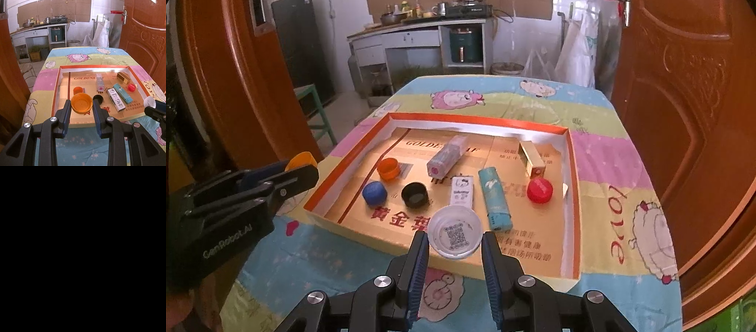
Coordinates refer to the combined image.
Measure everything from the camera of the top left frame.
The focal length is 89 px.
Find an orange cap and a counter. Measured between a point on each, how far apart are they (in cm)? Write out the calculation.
Orange cap: pixel (81, 105), depth: about 12.2 cm
Counter: pixel (57, 22), depth: about 126.7 cm
Difference in the image plane: about 110.8 cm
Depth difference = 126.7 - 12.2 = 114.5 cm
Distance = sqrt(difference in the image plane^2 + depth difference^2) = sqrt(110.8^2 + 114.5^2) = 159.3 cm
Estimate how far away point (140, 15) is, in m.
0.531
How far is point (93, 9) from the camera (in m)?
1.553
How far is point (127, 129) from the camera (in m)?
0.065
